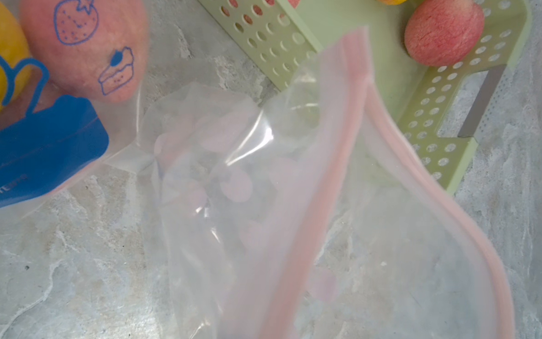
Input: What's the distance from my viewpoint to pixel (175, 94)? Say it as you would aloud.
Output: Twenty-three centimetres.
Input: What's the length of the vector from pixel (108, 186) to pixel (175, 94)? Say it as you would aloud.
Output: Eight centimetres.
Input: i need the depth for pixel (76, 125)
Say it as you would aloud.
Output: Fourteen centimetres.
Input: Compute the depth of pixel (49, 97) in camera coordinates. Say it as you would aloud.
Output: Twelve centimetres.
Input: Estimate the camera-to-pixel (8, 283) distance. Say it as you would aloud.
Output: Eighteen centimetres.
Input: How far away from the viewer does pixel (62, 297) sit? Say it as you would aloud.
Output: Nineteen centimetres.
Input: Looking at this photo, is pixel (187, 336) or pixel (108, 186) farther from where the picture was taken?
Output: Pixel (187, 336).
